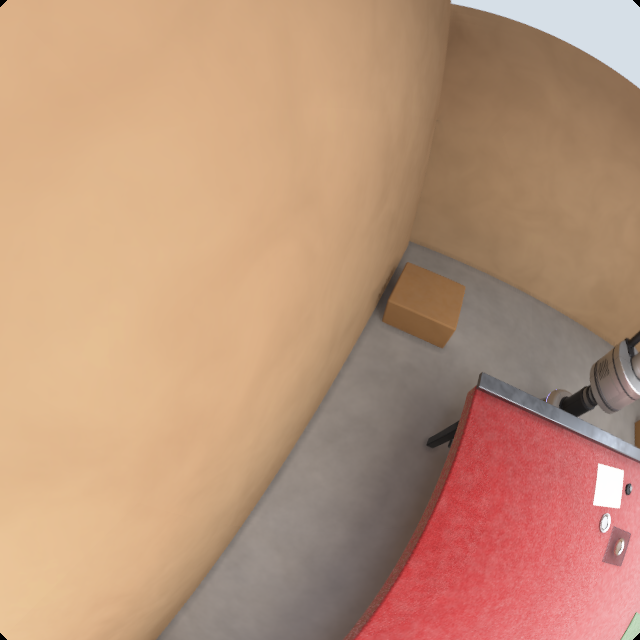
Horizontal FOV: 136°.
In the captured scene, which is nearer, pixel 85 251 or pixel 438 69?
pixel 85 251

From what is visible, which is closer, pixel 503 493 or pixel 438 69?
pixel 503 493

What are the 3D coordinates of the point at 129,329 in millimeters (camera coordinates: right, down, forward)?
(-246, 12, 288)

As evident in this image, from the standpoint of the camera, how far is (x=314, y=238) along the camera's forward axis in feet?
2.213

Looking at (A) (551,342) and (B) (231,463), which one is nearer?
(B) (231,463)

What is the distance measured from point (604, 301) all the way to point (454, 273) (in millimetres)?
1846

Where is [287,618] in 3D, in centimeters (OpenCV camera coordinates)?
(-19.5, 179.3, 89.0)

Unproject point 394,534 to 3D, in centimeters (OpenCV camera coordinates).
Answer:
(45.2, 130.0, 123.1)

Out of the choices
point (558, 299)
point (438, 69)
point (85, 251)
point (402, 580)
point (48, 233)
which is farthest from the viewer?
point (558, 299)

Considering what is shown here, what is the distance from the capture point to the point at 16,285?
13.2 cm

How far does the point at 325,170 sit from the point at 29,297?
0.606m

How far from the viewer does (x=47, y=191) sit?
0.131 meters

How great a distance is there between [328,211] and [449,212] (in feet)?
7.000

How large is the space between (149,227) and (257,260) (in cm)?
24.9

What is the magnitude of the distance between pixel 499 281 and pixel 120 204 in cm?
308.7

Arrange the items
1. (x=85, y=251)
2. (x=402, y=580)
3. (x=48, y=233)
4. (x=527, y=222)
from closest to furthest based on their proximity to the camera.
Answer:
(x=48, y=233), (x=85, y=251), (x=402, y=580), (x=527, y=222)

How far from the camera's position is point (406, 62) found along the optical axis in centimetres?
65.7

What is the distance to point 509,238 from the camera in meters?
2.062

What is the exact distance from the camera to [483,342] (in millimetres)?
2006

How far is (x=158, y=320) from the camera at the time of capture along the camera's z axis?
33.1cm

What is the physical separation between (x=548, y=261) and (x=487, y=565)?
2.593m

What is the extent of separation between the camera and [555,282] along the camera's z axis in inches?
79.50

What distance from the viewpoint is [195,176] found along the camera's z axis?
0.935 feet
